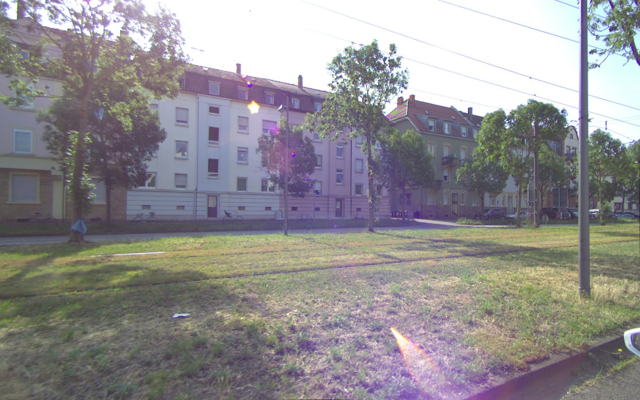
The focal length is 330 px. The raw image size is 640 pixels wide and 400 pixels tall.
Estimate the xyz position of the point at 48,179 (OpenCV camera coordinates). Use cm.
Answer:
(-2244, -183, 2684)

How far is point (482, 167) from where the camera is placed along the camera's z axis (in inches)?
1496

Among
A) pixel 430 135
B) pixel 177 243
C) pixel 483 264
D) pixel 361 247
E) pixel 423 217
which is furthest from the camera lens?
pixel 430 135

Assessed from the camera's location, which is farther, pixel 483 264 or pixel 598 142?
pixel 598 142

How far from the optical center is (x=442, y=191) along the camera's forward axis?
5004 cm

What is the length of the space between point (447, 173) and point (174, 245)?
46.7 metres

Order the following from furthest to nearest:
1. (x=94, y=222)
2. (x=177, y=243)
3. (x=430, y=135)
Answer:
(x=430, y=135)
(x=94, y=222)
(x=177, y=243)

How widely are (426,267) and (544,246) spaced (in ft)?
20.1

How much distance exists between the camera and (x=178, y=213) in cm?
3175

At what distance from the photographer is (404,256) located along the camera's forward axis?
27.7 ft

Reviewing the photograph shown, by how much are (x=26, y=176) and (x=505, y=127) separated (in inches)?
1434

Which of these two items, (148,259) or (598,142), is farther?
(598,142)

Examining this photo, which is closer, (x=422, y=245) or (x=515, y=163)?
(x=422, y=245)

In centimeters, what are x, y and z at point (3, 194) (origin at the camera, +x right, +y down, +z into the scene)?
(-2480, -61, 2552)

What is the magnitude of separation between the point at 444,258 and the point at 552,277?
7.63 feet

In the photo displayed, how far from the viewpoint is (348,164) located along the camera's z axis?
41135 millimetres

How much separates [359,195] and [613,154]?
82.0 ft

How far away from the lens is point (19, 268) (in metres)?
6.72

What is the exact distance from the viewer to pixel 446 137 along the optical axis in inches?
1977

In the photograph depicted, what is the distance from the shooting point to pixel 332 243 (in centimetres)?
1131

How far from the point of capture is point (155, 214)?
3082 centimetres

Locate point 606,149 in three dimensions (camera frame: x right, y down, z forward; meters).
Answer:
(25.67, -4.57, 29.66)

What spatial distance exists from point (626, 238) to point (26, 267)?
63.8ft
